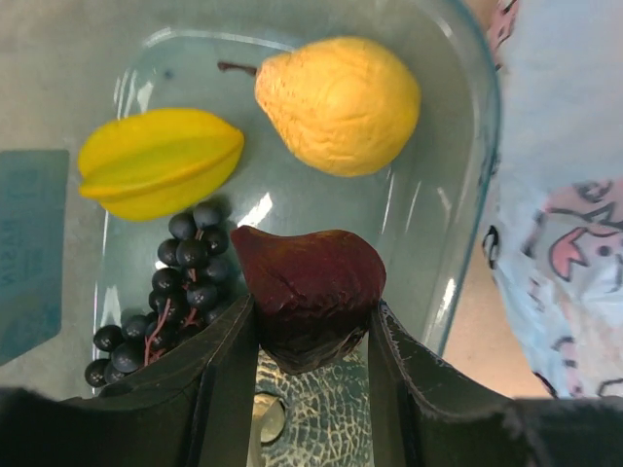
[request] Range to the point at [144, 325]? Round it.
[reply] 27 centimeters
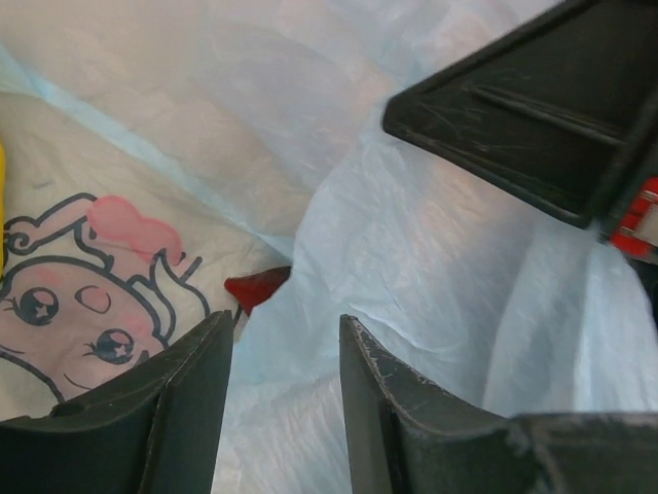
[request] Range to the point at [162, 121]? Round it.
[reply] 31 centimeters
